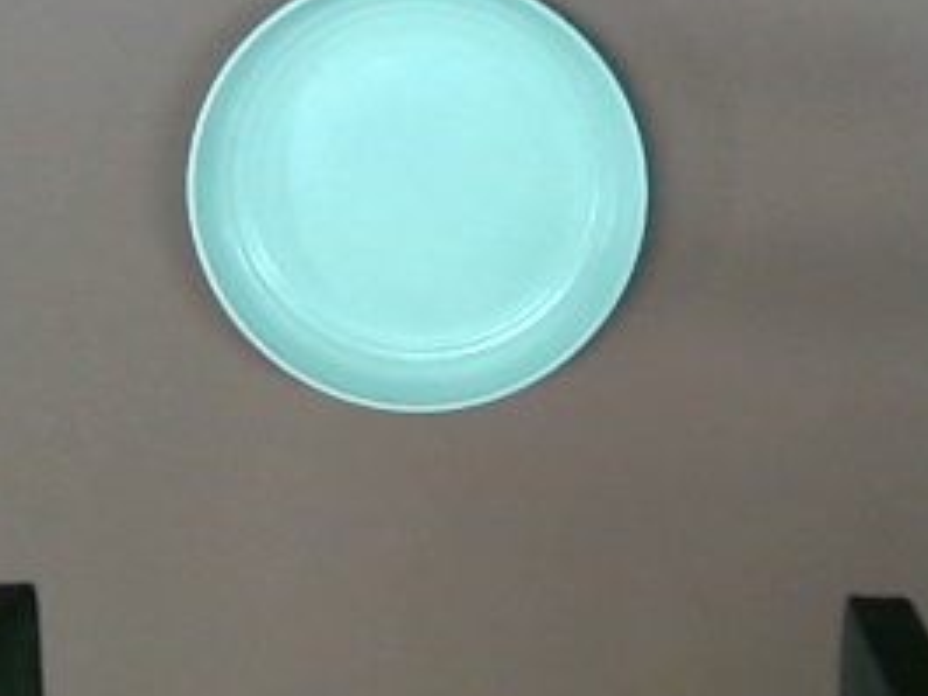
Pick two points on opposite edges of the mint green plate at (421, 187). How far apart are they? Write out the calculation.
Real size ≈ 19.8 cm
Edges: (190, 190), (646, 190)
Apparent size = 646 - 190 = 456 px
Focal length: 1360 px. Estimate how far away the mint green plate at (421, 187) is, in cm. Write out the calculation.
Depth = focal length × real size / apparent size = 1360 × 19.8 / 456 = 59.1 cm
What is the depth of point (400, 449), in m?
0.641
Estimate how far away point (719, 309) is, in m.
0.632
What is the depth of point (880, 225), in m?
0.626
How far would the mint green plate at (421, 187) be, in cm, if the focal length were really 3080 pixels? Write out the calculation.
Depth = focal length × real size / apparent size = 3080 × 19.8 / 456 = 133.7 cm
